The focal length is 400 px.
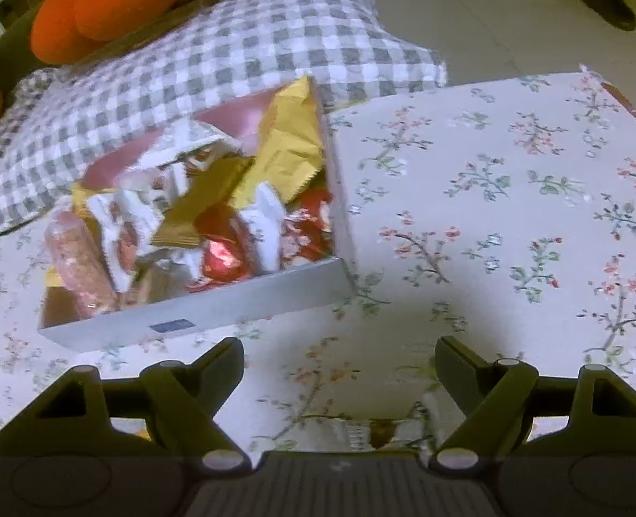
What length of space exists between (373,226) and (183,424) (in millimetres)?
223

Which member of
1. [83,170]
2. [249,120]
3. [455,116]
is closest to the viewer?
[455,116]

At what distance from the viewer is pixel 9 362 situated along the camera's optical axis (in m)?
0.308

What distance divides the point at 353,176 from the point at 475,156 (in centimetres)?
9.8

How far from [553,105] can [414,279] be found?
8.64 inches

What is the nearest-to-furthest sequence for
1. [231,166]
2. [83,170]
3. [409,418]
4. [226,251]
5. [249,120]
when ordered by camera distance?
[409,418] → [226,251] → [231,166] → [249,120] → [83,170]

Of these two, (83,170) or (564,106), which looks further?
(83,170)

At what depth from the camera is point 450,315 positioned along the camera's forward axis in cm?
22.6

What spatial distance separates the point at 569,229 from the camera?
23.2 cm

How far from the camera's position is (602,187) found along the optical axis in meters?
0.240

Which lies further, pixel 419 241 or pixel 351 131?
pixel 351 131

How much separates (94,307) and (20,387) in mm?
153

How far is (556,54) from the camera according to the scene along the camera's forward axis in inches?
32.96

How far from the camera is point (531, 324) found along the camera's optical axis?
0.208 metres

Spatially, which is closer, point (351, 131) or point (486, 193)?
point (486, 193)

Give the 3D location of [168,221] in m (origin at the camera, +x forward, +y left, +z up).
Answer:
(0.260, 0.103, 0.025)

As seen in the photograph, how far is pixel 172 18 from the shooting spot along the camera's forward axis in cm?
42.9

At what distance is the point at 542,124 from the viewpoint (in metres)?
0.286

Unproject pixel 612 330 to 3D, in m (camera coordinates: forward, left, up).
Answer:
(0.189, -0.176, -0.045)

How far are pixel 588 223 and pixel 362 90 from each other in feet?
0.757

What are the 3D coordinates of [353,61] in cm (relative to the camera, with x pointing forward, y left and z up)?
(33.8, -3.1, 18.3)

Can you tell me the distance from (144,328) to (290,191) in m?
0.140

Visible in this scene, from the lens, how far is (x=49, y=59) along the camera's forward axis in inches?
16.03
